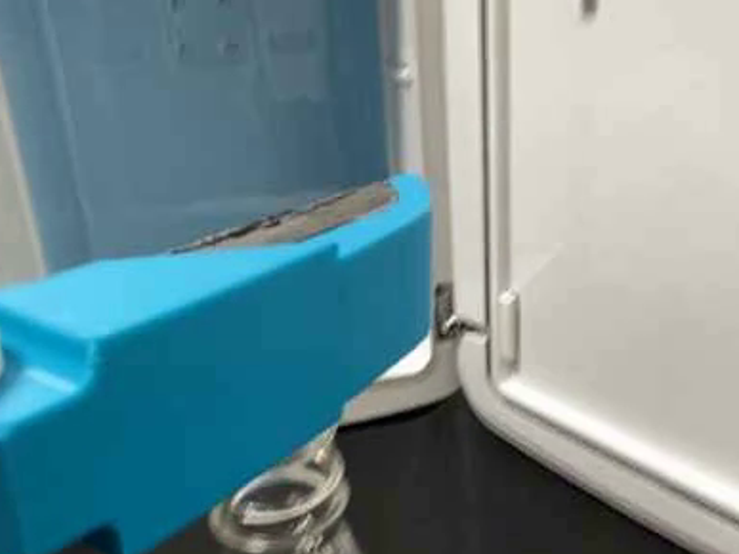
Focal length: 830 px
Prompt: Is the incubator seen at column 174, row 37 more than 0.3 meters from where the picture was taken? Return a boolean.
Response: true

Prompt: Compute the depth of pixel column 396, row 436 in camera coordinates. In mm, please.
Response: Pixel column 396, row 436 sits about 453 millimeters away.

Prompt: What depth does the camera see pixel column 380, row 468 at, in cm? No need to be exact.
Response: Looks like 43 centimeters.

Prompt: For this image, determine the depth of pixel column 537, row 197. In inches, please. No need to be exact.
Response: 15 inches, roughly.

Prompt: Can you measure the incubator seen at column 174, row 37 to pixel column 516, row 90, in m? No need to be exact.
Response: Just about 0.31 meters.

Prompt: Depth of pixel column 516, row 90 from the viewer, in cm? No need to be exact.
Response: It's about 37 centimeters away.

